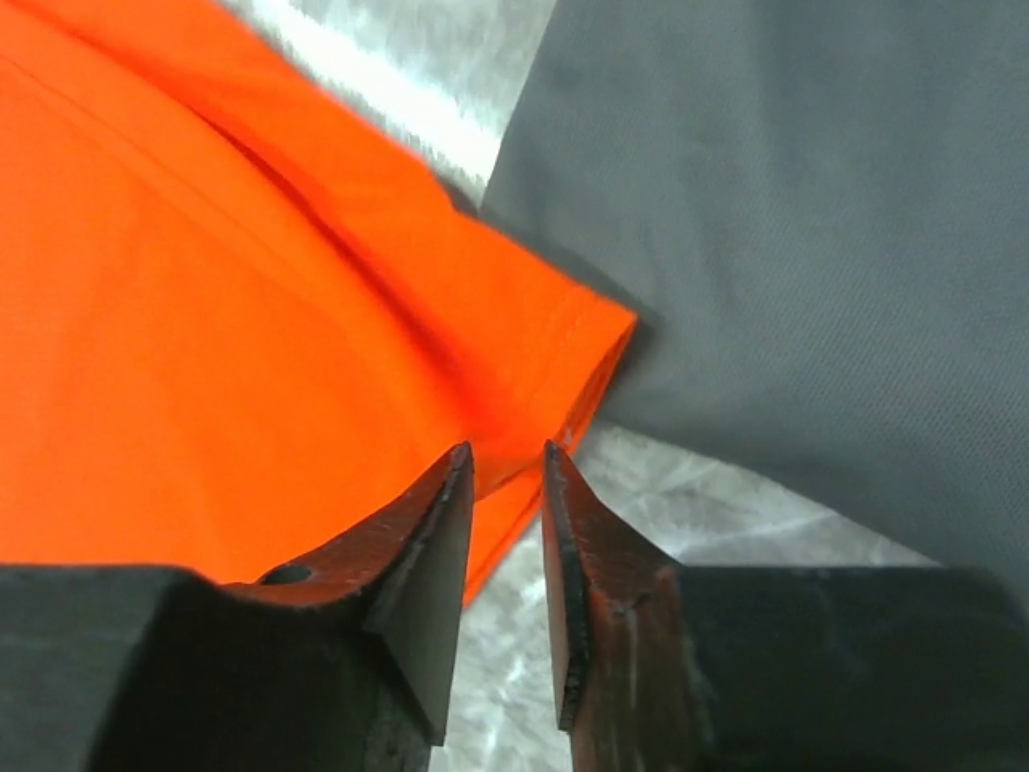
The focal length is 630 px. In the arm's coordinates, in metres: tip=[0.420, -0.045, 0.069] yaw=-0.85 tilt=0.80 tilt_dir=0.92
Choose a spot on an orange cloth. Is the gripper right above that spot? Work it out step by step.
Orange cloth: pixel (259, 320)
Spot straight below the gripper: (537, 432)
Error right in the picture ≈ -0.101 m
Error up in the picture ≈ 0.033 m
Picture right, in the arm's axes = (cos(yaw), sin(yaw)) = (cos(-0.85), sin(-0.85)) = (0.660, -0.751)
Picture up, in the arm's axes = (-sin(yaw), cos(yaw)) = (0.751, 0.660)
Move = error right × picture right + error up × picture up = -0.101 × (0.660, -0.751) + 0.033 × (0.751, 0.660) = (-0.042, 0.098) m
New position = tip + move = (0.420, -0.045) + (-0.042, 0.098) = (0.378, 0.053) m
Length of the move = √((-0.042)² + 0.098²) = 0.107 m
Lined up (within 0.02 m)? 0.107 ≥ 0.02, so no
